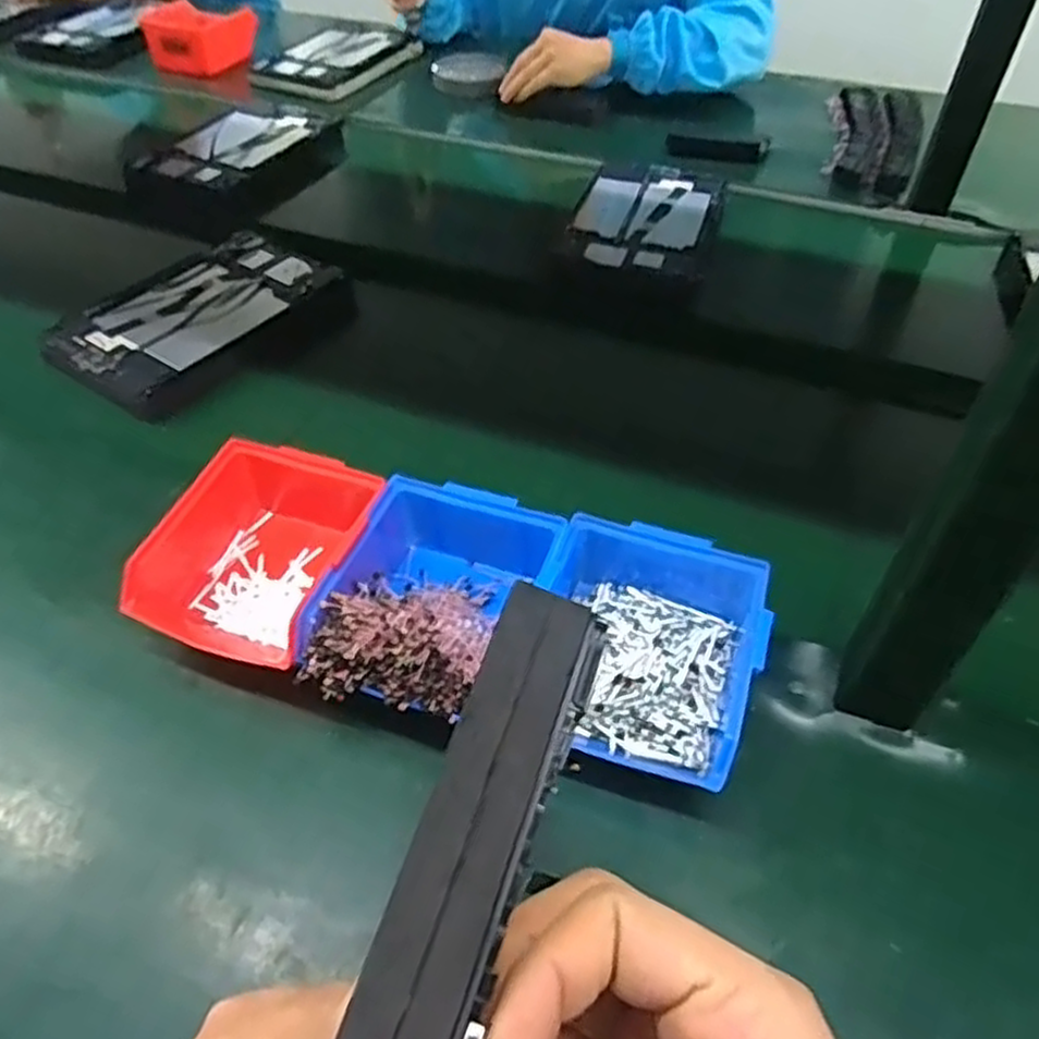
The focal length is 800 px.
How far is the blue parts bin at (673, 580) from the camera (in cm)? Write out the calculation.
Endpoints: (538, 580), (768, 648)
Physical span ≈ 14.2 cm
Span in the image = √((768 − 538)² + (648 − 580)²) = 240 px
Depth = focal length × physical span / span in the image = 800 × 14.2 / 240 = 47.3 cm
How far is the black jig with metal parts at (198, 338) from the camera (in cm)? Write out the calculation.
Endpoints: (85, 386), (332, 265)
Physical span ≈ 26.2 cm
Span in the image = √((332 − 85)² + (386 − 265)²) = 275 px
Depth = focal length × physical span / span in the image = 800 × 26.2 / 275 = 76.2 cm
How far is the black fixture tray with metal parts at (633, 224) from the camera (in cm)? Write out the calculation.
Endpoints: (567, 224), (719, 224)
Physical span ≈ 16.8 cm
Span in the image = 719 − 567 = 152 px
Depth = focal length × physical span / span in the image = 800 × 16.8 / 152 = 88.4 cm
